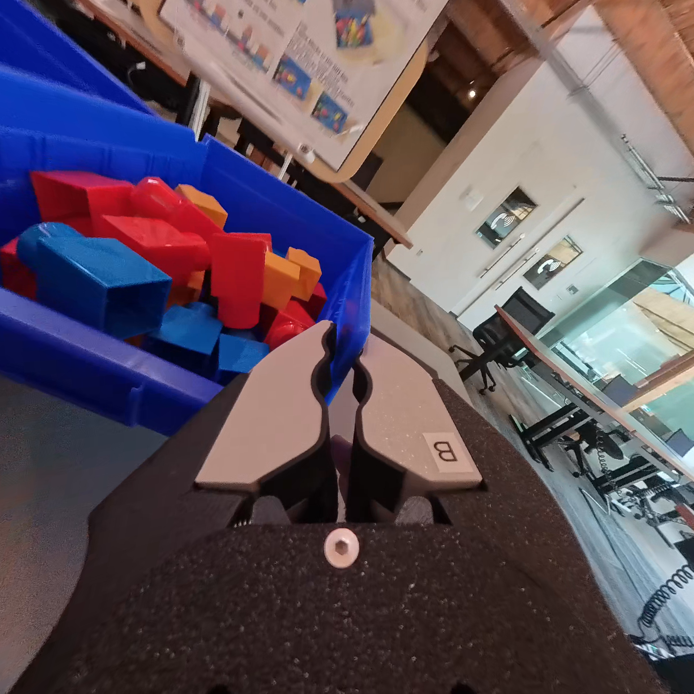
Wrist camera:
range to the point at column 532, row 142 = 3767mm.
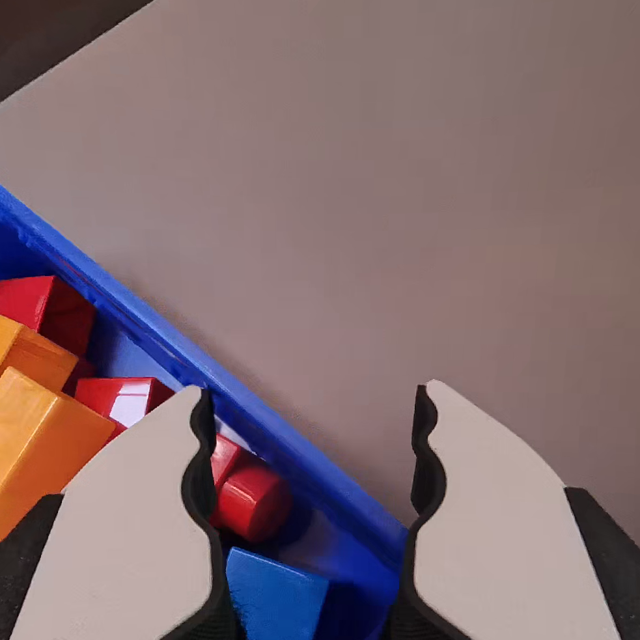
range to the point at column 565, row 281 = 218mm.
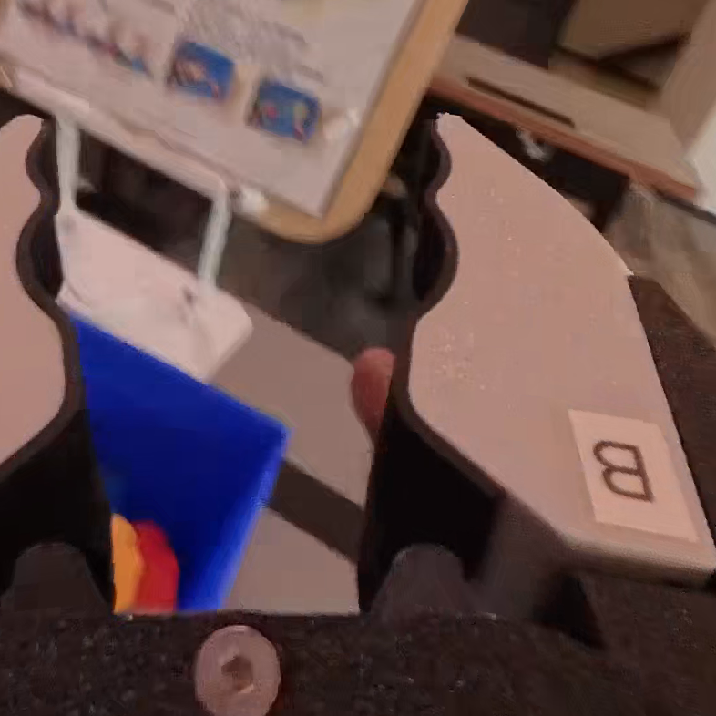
range to the point at column 95, row 438 = 420mm.
